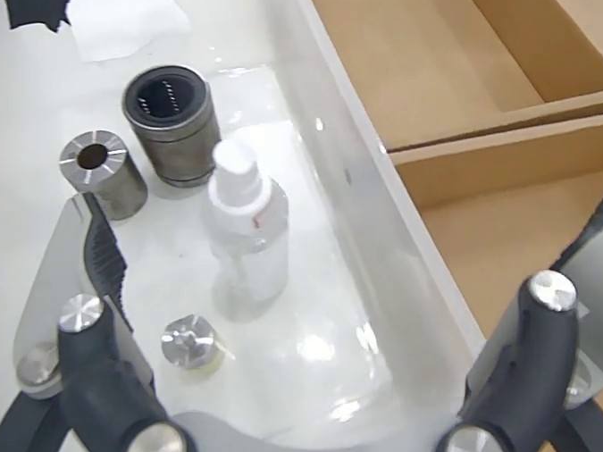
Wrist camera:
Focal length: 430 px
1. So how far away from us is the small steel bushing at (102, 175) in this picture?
Approximately 24 cm.
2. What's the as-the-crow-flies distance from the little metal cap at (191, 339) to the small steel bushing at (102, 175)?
Approximately 11 cm.
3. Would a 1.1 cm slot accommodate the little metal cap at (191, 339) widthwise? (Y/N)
N.
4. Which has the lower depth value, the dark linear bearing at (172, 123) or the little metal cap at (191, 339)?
The little metal cap.
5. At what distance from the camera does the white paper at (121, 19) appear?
Approximately 28 cm.
